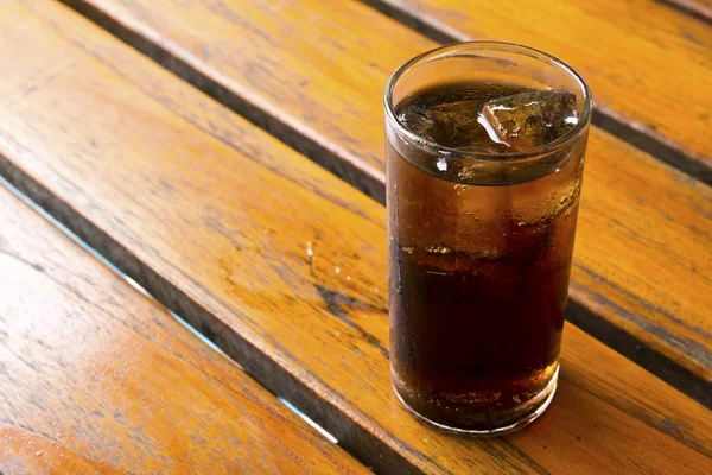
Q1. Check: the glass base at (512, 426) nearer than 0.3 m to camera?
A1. No.

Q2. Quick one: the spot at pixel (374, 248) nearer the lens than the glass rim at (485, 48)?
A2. No.

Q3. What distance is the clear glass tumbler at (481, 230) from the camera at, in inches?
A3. 19.0 in.

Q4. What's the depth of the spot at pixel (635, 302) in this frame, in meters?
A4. 0.581 m.

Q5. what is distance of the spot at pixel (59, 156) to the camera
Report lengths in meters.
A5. 0.653 m.

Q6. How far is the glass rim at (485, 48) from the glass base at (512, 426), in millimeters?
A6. 141 mm.

